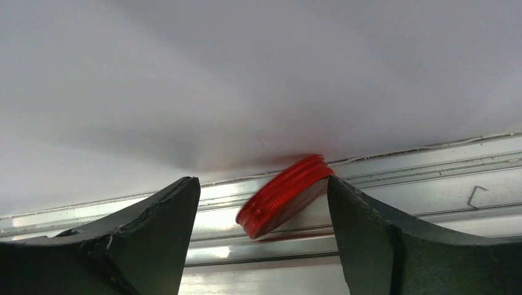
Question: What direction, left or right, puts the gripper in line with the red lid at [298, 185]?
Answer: Right

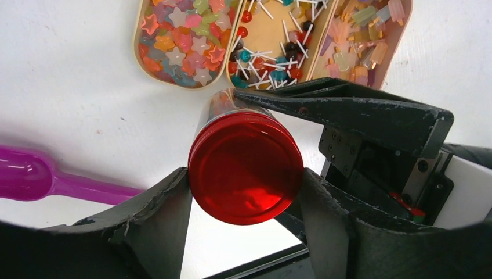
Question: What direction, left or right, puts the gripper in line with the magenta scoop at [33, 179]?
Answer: Left

